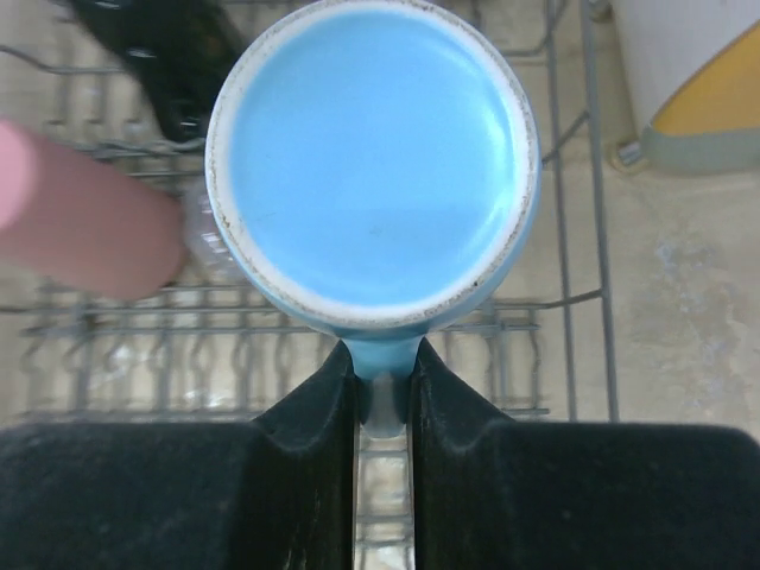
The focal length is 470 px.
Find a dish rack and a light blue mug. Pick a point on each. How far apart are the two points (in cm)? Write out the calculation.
Dish rack: at (202, 350), depth ≈ 33.1 cm
Light blue mug: at (373, 157), depth ≈ 8.6 cm
Gap across the image ≈ 14.6 cm
Depth gap = 33.1 − 8.6 = 24.5 cm
Straight-line distance = √(gap across the image² + depth gap²) = √(14.6² + 24.5²) = 28.5 cm
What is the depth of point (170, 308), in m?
0.33
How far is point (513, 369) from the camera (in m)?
0.33
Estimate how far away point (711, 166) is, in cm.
31.1
